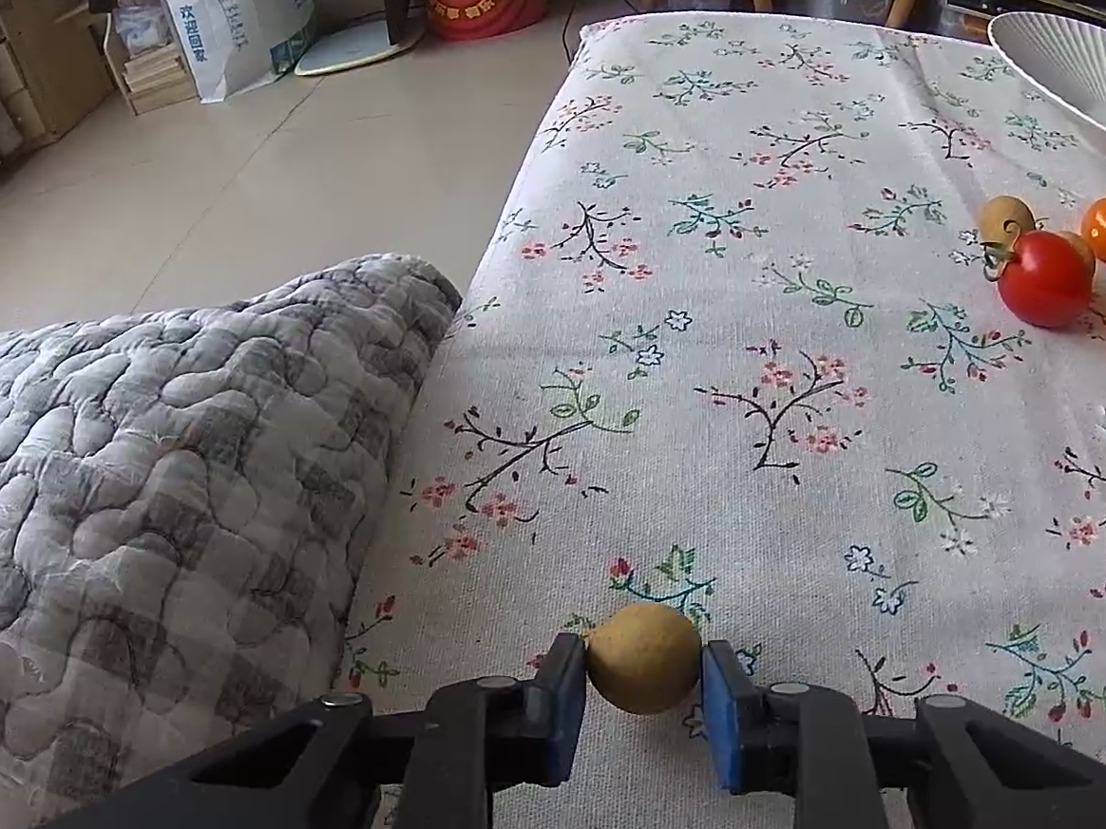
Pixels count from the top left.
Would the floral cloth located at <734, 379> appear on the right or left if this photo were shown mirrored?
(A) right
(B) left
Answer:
B
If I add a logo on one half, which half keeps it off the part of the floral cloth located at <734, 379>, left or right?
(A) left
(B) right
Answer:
A
